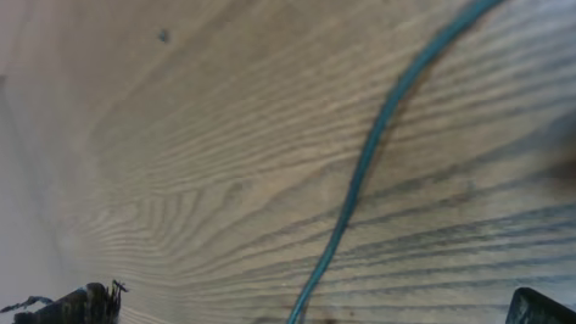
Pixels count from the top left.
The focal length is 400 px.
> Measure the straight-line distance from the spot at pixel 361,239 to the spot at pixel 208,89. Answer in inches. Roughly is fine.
5 in or so.
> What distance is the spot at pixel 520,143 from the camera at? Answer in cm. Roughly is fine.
About 12 cm.
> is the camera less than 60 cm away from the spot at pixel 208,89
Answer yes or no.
yes
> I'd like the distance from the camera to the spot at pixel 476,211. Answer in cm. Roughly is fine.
I'd estimate 13 cm.
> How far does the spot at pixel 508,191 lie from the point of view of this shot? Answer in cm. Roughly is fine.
I'd say 12 cm.
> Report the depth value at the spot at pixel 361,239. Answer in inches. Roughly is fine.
Approximately 7 in.
